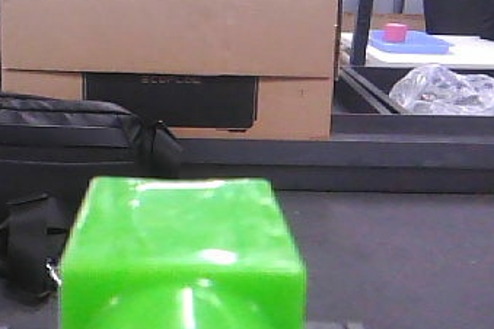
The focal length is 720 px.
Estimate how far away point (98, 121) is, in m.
0.855
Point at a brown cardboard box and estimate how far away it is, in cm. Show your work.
Pixel: (217, 57)
Endpoints: (1, 51), (333, 60)
Apparent size = √((333 − 1)² + (60 − 51)²) = 332 px
Actual size ≈ 44.4 cm
Distance from the camera = focal length × actual size / apparent size = 720 × 44.4 / 332 = 96.3 cm
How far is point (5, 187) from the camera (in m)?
0.821
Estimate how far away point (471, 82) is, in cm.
175.0
